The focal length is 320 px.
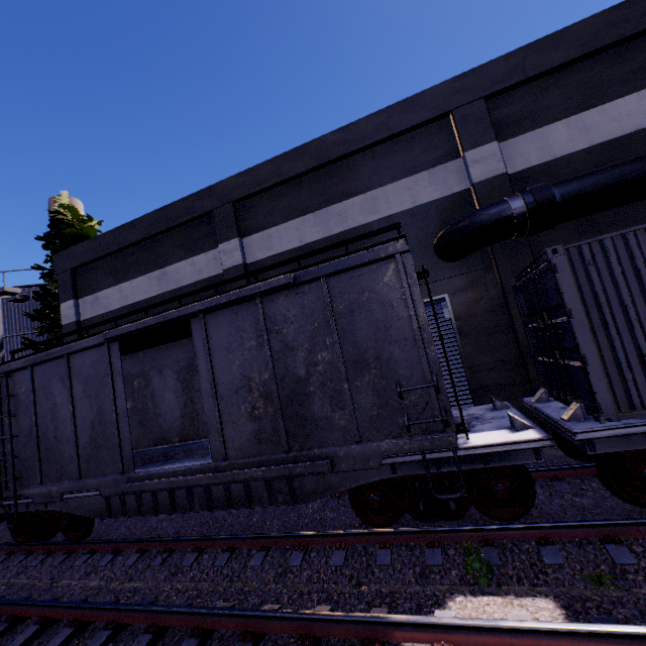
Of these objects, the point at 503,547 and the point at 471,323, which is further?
the point at 471,323

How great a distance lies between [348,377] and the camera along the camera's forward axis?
18.1 ft

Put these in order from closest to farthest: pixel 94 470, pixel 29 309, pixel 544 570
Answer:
pixel 544 570, pixel 94 470, pixel 29 309

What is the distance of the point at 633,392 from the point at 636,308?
1188 millimetres

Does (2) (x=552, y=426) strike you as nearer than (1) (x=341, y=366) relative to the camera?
No

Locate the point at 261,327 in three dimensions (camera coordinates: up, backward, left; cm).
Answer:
(-9, -606, 115)

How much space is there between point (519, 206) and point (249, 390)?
7.76 metres

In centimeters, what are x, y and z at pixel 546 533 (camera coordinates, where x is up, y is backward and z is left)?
(-304, -467, -323)

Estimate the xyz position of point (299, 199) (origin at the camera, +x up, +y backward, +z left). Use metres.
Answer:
(4.49, -11.72, 0.86)

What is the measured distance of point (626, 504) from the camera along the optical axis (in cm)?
512

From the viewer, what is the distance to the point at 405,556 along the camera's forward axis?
16.5 ft

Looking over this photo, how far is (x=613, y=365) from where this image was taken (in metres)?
4.66

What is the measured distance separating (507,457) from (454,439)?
0.80m

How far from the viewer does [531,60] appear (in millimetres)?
9297

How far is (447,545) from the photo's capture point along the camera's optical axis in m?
5.04

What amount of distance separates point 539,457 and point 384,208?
8393 mm

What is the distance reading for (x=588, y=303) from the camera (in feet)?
15.8

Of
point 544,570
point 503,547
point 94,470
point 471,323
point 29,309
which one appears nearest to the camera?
point 544,570

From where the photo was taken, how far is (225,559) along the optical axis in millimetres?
6004

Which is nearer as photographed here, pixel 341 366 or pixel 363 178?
pixel 341 366

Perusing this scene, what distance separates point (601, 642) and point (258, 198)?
42.8 feet

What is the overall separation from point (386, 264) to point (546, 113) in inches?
329

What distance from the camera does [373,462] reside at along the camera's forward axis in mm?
5262
